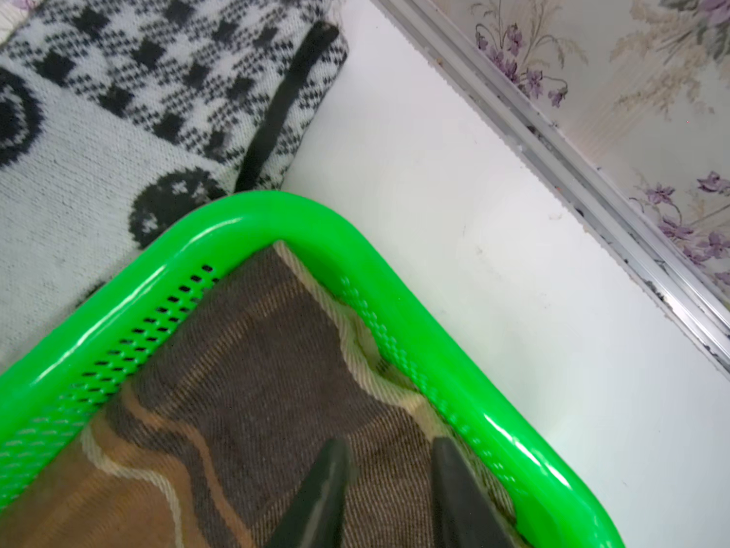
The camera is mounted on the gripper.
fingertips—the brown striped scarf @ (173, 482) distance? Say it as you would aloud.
six inches

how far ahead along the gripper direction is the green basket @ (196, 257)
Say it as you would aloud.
three inches

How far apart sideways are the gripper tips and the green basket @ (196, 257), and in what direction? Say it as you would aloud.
four inches to the left

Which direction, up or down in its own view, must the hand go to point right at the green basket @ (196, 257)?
up

